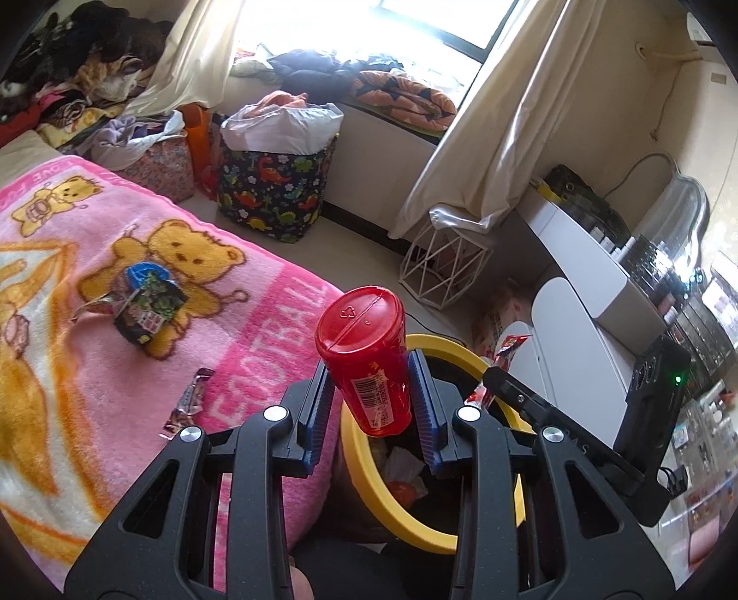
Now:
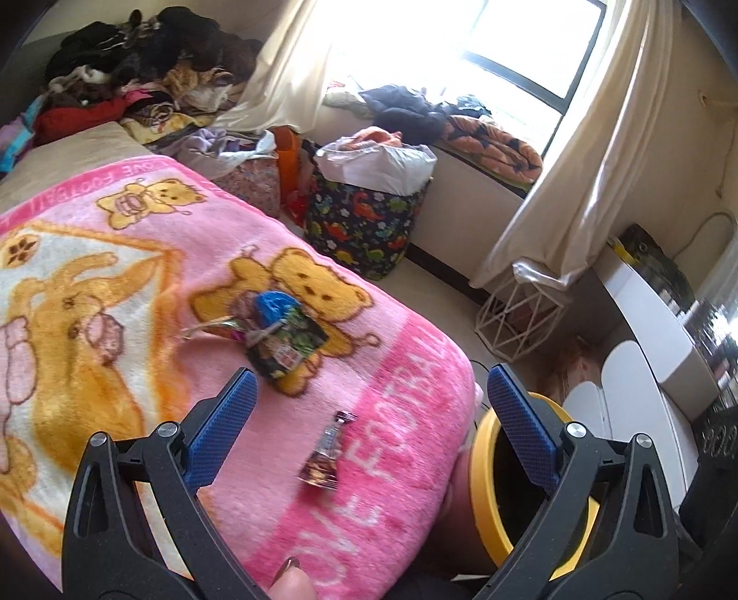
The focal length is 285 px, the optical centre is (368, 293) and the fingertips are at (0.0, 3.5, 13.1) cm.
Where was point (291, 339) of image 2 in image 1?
[152, 303]
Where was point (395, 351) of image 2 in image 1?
[264, 304]
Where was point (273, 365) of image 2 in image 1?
[139, 331]
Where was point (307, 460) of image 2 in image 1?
[170, 418]
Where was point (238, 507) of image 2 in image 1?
[118, 468]
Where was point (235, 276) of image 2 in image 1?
[115, 256]
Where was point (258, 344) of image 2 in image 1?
[122, 313]
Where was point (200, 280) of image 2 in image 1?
[88, 266]
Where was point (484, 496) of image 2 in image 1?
[355, 458]
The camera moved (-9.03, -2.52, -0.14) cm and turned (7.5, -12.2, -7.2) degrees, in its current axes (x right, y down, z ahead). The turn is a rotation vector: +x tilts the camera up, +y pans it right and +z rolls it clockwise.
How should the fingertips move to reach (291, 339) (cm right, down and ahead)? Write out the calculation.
In image 1: (152, 303)
Lens distortion: too large to triangulate
Depth by eye: about 26.0 cm
Right of the camera: about -7.3 cm
Down from the camera: about 4.3 cm
From the fingertips = (right, down, depth) - fingertips = (-7.3, 4.3, 26.0) - (0.0, 3.5, 13.1) = (-7.3, 0.8, 12.9) cm
Between the fingers? no
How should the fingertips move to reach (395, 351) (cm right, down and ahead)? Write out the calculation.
In image 1: (264, 304)
Lens distortion: too large to triangulate
Depth by eye: about 34.1 cm
Right of the camera: about 3.3 cm
Down from the camera: about 7.1 cm
From the fingertips = (right, down, depth) - fingertips = (3.3, 7.1, 34.1) - (0.0, 3.5, 13.1) = (3.3, 3.6, 21.0) cm
Between the fingers? no
